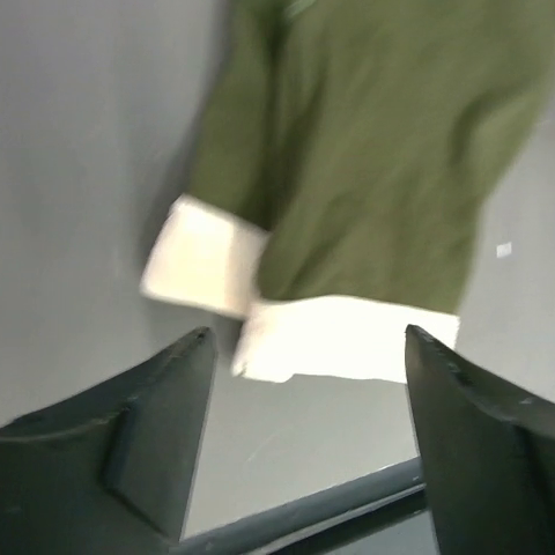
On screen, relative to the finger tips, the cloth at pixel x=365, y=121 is higher.
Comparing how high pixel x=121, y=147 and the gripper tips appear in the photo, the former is higher.
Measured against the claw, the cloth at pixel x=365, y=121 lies right.
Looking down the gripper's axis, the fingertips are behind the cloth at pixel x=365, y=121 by 10 cm.
